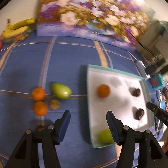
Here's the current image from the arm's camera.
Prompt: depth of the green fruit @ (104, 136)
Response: 145 mm

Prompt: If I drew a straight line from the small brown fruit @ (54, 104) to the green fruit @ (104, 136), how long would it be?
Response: 136 mm

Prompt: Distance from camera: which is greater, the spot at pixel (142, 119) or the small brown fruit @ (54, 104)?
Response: the spot at pixel (142, 119)

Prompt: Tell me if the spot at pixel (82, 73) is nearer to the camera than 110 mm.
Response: no

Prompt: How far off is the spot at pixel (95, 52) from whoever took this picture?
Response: 305 mm

